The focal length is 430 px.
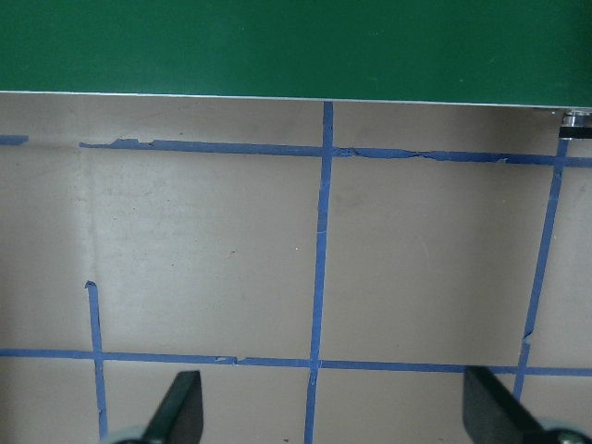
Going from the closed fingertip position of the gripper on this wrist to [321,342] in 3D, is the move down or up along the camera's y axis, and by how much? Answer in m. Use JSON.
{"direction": "down", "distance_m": 0.080}

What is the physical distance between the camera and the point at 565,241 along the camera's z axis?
46.2cm

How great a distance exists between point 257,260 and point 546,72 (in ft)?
1.04

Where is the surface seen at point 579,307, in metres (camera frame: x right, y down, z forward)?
(0.316, 0.096, 0.480)

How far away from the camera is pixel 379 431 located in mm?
519

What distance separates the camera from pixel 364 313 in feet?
1.58

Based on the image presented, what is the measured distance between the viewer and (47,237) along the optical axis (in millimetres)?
461

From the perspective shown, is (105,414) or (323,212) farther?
(105,414)

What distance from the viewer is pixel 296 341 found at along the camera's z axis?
49.0 centimetres

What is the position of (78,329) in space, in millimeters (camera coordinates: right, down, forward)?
(-249, 122, 487)

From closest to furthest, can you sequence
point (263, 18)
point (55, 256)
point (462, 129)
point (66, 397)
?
point (263, 18)
point (462, 129)
point (55, 256)
point (66, 397)

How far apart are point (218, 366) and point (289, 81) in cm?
32.9

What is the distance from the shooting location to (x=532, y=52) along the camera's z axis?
1.137ft

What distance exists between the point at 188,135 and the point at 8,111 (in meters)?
0.18

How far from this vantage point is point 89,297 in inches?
18.78

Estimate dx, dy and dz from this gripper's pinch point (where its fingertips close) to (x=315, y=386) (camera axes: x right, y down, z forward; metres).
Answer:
(0.009, 0.134, 0.343)

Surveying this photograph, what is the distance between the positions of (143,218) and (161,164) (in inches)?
2.44

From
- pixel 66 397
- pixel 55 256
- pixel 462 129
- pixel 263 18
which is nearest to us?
pixel 263 18

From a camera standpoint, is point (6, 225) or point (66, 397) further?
point (66, 397)

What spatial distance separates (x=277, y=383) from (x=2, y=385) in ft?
1.07

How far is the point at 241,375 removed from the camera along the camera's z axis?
19.70 inches

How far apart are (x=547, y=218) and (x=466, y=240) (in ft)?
0.28

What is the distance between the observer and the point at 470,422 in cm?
14.0

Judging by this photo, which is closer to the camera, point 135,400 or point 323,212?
point 323,212

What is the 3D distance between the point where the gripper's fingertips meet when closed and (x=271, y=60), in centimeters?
26.7

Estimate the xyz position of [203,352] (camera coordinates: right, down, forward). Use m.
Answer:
(-0.108, 0.150, 0.494)

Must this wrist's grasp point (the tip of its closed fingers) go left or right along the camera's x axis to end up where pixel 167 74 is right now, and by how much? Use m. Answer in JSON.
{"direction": "left", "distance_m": 0.117}
